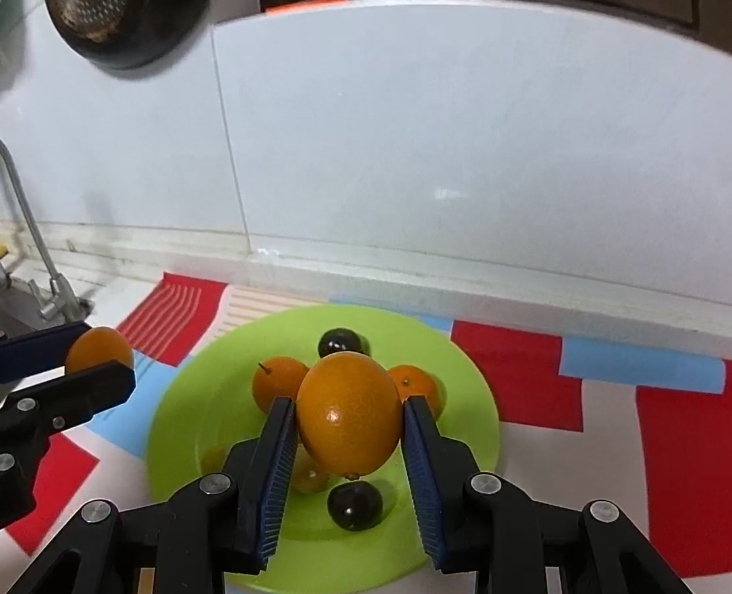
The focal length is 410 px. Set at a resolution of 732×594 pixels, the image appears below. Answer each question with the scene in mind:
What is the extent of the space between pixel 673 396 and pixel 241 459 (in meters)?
0.305

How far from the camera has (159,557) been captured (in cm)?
5.2

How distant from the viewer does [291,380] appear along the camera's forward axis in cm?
23.9

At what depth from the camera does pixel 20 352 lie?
12.4cm

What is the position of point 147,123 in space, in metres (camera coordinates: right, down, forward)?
(-0.198, -0.160, 0.309)

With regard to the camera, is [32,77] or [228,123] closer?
[228,123]

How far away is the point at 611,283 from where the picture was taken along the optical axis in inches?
10.39

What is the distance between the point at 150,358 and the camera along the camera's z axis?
1.001 ft

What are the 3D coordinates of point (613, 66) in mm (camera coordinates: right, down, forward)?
(150, -138, 181)

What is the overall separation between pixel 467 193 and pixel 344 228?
0.330 feet

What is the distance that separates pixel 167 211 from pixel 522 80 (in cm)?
33.5

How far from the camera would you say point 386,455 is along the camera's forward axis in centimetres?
10.9

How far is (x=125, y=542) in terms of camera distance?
5.8cm

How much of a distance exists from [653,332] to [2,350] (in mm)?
395

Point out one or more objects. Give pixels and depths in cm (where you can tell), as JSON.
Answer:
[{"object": "patterned mat", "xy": [725, 438]}, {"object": "dark plum", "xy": [354, 507], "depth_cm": 18.1}]

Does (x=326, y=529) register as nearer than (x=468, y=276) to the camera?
Yes

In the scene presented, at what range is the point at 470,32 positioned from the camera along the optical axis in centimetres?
20.1

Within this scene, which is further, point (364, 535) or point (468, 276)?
point (468, 276)
